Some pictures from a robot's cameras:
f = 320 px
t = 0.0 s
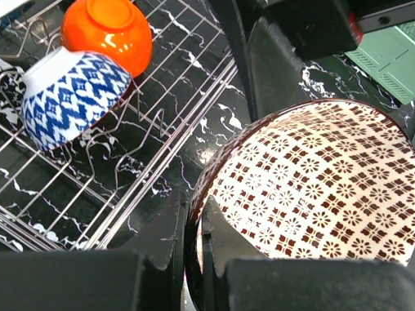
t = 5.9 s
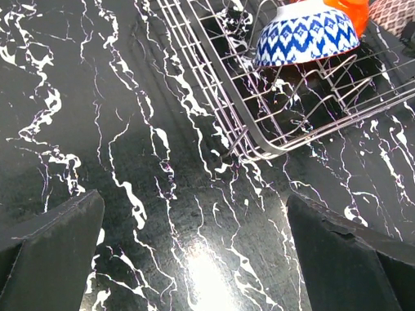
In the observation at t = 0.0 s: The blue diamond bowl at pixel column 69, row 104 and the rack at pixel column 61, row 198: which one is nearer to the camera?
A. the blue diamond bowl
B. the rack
A
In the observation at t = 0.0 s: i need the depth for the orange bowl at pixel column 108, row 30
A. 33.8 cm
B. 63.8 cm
A
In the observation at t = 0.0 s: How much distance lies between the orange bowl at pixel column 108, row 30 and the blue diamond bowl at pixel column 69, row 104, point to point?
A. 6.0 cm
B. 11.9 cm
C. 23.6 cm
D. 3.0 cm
B
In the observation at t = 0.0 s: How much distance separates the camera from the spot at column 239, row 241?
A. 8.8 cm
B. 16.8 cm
A
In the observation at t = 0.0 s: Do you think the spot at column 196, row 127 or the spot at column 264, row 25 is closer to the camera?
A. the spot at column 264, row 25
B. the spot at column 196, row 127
A
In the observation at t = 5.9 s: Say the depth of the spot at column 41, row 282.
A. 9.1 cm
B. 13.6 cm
A
